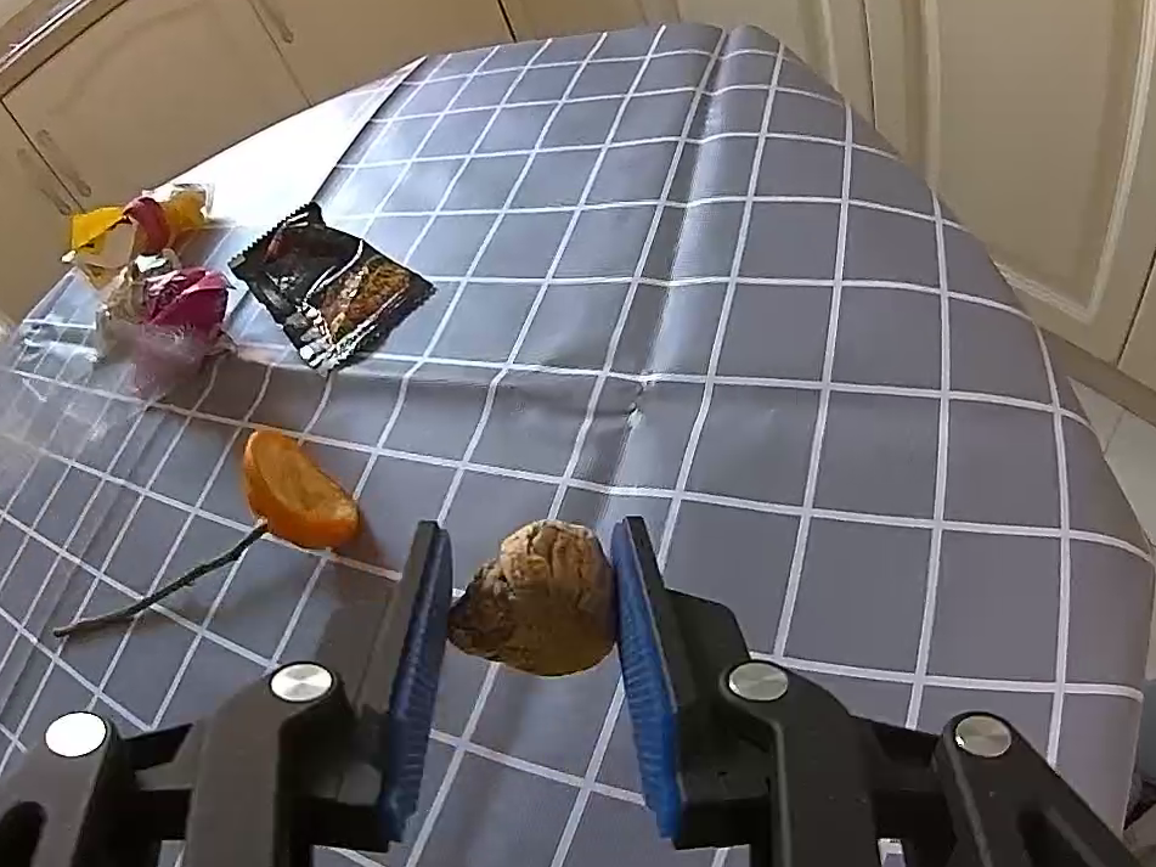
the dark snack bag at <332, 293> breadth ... 5.0 cm
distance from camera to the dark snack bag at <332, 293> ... 29.6 cm
